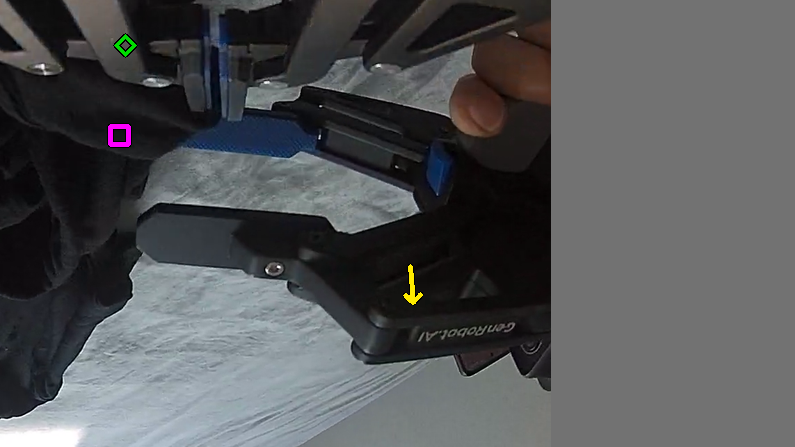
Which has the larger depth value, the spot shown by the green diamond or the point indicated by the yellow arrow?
The point indicated by the yellow arrow

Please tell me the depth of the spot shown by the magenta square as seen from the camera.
14.2 centimetres

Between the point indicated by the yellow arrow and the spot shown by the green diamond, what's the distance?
9.2 centimetres

